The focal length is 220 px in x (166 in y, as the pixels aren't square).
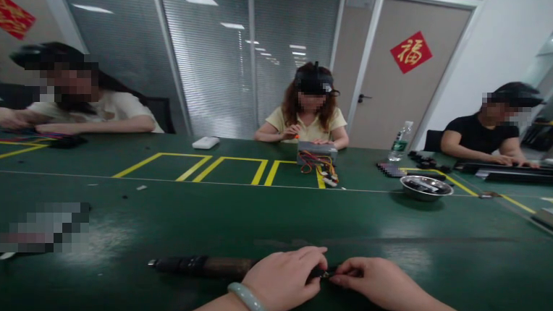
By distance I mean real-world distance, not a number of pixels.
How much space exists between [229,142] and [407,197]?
0.94 metres

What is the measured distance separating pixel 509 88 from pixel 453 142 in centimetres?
38.3

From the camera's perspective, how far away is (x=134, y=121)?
4.218ft

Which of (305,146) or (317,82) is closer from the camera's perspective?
(305,146)

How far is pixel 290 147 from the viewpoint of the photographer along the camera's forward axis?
4.376 ft

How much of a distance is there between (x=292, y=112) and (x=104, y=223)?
3.240 feet

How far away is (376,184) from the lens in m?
0.71

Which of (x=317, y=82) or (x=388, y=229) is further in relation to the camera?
(x=317, y=82)

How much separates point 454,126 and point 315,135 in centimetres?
87.7

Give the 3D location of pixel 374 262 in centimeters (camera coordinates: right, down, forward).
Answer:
(13.9, 20.3, 27.2)

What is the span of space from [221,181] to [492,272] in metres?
0.73

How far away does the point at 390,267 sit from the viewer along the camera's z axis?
0.26 metres

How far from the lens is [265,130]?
1342mm

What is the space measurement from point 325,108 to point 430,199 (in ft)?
2.52

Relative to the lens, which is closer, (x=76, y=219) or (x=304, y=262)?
(x=304, y=262)

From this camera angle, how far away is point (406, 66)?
2480 mm

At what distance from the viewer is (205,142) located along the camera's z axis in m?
1.07

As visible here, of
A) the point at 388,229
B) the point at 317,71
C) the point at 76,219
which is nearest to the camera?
the point at 388,229

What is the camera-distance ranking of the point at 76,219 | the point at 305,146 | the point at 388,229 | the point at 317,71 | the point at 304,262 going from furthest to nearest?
the point at 317,71
the point at 305,146
the point at 76,219
the point at 388,229
the point at 304,262

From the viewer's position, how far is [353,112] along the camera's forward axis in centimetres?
290.6

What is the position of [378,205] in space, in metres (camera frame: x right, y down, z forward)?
(0.285, 0.183, 0.571)

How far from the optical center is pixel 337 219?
0.50 m

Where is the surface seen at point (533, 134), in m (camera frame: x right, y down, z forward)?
(6.691, -0.842, 5.067)
